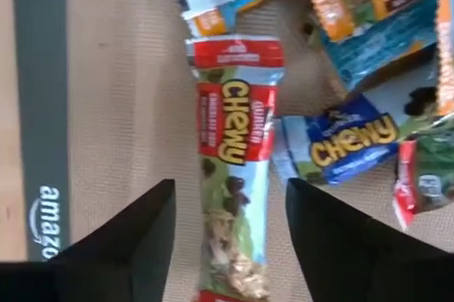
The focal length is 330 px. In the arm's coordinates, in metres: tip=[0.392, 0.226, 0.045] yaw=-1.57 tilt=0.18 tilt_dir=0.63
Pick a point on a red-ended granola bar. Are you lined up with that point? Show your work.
Red-ended granola bar: pixel (230, 170)
Where the gripper would land: (230, 174)
Gap right in the image ≈ 0.000 m
Gap up in the image ≈ 0.002 m
Image right, in the arm's axes = (cos(yaw), sin(yaw)) = (cos(-1.57), sin(-1.57)) = (0.001, -1.000)
Image up, in the arm's axes = (-sin(yaw), cos(yaw)) = (1.000, 0.001)
Move = gap right * image right + gap up * image up = 0.000 * (0.001, -1.000) + 0.002 * (1.000, 0.001) = (0.002, 0.000) m
Goal = tip + move = (0.392, 0.226) + (0.002, 0.000) = (0.394, 0.226) m
Length of the move = sqrt(0.002^2 + 0.000^2) = 0.002 m
Lined up (within 0.02 m)? 0.002 < 0.02, so yes
